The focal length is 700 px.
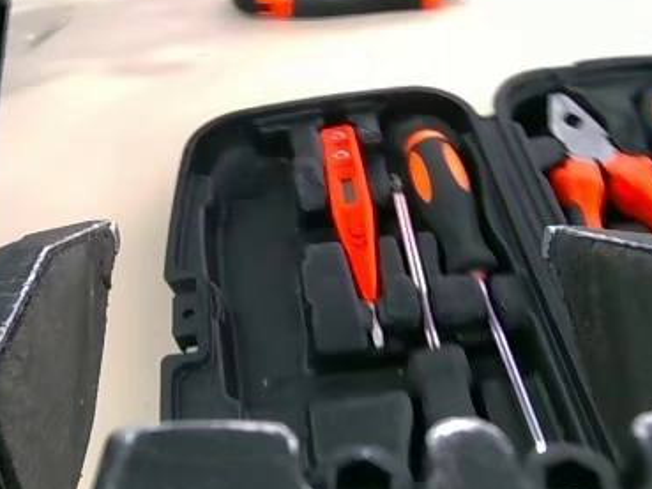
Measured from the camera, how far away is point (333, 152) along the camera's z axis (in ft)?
1.068

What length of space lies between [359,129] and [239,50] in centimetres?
14.1

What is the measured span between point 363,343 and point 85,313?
180mm

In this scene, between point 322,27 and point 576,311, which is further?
point 322,27

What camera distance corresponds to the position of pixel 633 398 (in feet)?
0.274

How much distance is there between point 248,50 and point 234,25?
0.033 metres

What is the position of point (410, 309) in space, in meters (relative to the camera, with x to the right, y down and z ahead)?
(0.031, 0.024, 0.262)

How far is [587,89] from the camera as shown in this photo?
1.132 feet

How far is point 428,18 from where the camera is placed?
17.69 inches

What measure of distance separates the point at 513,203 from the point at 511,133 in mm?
45

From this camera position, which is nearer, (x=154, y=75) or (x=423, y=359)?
(x=423, y=359)

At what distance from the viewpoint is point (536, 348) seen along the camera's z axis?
254 millimetres

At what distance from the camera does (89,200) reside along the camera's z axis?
352 mm

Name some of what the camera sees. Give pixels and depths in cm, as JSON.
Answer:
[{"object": "slim orange tester", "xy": [347, 207], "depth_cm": 29.9}]

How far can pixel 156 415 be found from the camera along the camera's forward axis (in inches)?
10.54

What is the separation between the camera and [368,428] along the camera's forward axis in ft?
0.760

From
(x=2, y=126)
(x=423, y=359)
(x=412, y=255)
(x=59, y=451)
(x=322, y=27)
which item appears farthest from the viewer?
(x=322, y=27)

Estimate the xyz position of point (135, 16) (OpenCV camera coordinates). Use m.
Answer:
(-0.131, -0.157, 0.472)
